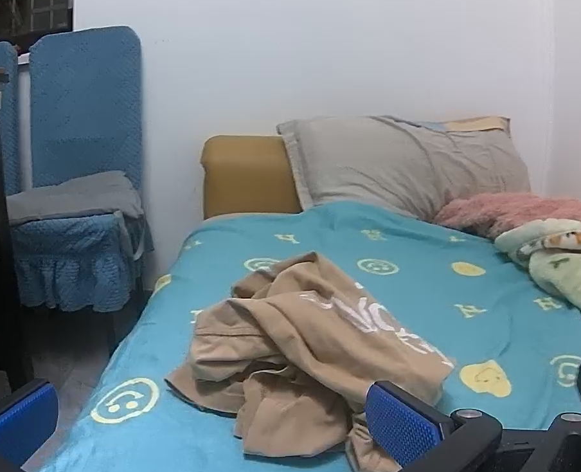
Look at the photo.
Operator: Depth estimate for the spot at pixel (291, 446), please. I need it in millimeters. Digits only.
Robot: 372
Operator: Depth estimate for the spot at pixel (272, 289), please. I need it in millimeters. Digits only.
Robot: 470
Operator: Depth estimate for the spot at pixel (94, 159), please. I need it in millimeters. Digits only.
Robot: 1335
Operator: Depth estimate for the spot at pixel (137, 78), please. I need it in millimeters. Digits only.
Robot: 1318
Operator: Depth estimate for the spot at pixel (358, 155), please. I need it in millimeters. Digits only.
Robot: 1192
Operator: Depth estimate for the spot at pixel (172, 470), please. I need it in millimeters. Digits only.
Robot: 349
